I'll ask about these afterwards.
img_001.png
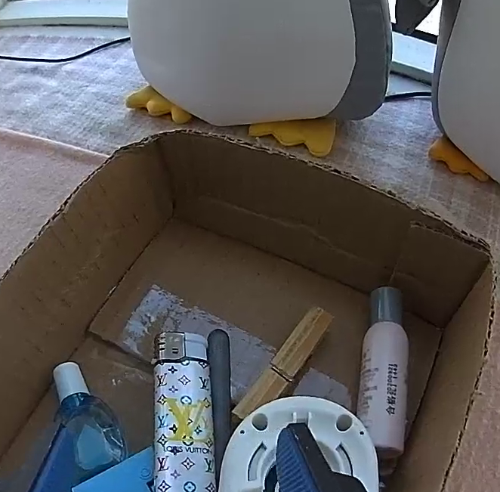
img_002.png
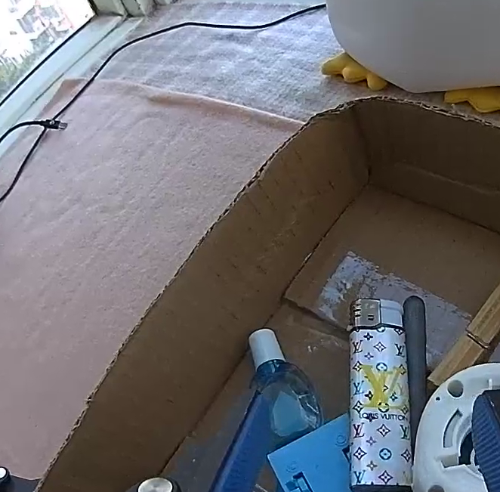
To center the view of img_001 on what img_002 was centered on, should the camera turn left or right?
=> left
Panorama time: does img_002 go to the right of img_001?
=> no
